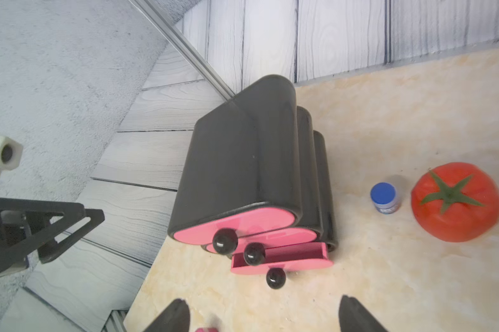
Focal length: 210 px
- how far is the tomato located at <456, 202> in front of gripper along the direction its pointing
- Approx. 120 millimetres
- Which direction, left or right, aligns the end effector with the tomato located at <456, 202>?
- Right
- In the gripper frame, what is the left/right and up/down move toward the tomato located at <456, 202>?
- Right 190 millimetres / down 25 millimetres
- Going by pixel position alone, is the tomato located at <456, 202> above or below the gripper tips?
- Above
